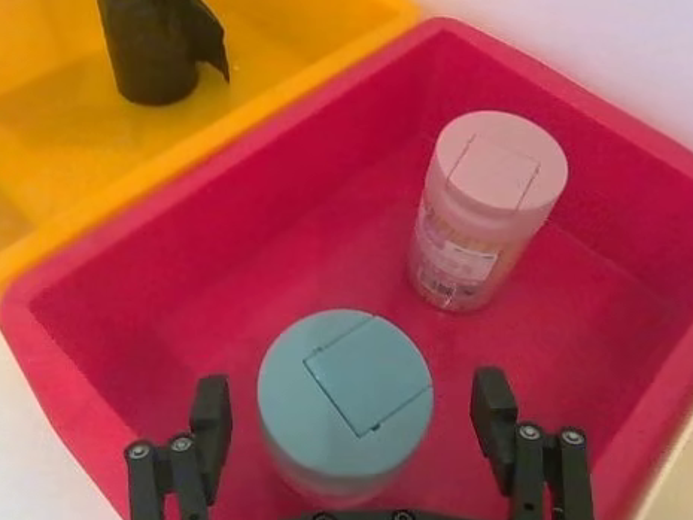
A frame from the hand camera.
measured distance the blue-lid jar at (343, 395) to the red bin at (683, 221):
18.0 cm
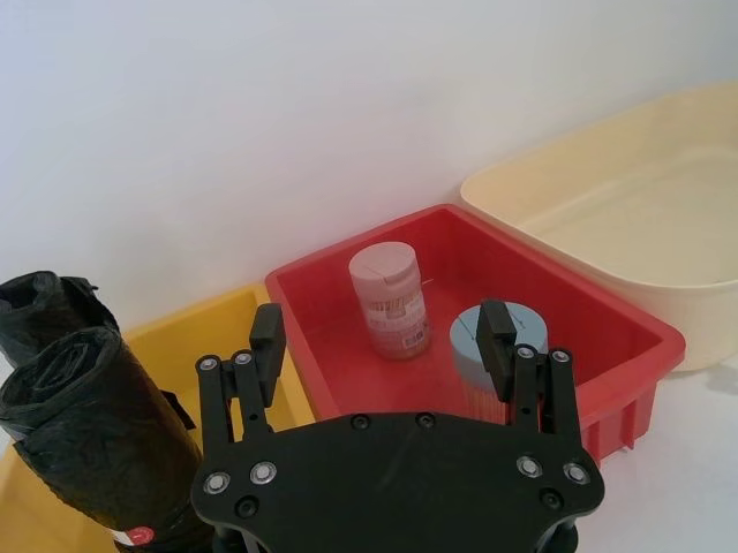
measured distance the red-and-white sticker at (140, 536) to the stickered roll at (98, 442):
5.2 cm
